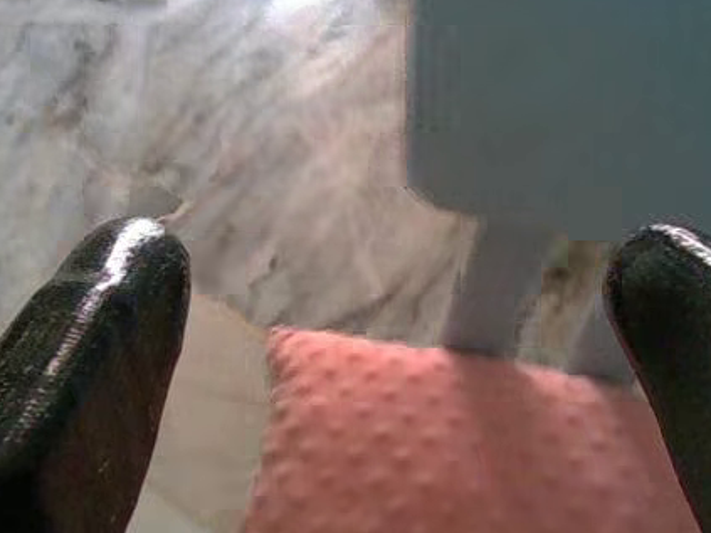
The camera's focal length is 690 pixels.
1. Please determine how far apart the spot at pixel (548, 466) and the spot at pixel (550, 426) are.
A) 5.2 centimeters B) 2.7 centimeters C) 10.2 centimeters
B) 2.7 centimeters
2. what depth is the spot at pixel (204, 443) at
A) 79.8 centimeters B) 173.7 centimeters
A) 79.8 centimeters
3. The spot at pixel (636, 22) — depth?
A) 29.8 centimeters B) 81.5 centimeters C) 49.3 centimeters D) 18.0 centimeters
A) 29.8 centimeters
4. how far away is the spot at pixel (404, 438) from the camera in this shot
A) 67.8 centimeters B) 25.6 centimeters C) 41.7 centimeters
C) 41.7 centimeters
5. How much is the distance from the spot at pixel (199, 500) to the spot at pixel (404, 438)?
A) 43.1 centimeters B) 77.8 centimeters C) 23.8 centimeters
A) 43.1 centimeters
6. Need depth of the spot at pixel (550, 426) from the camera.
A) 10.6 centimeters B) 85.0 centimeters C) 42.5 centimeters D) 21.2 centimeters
C) 42.5 centimeters
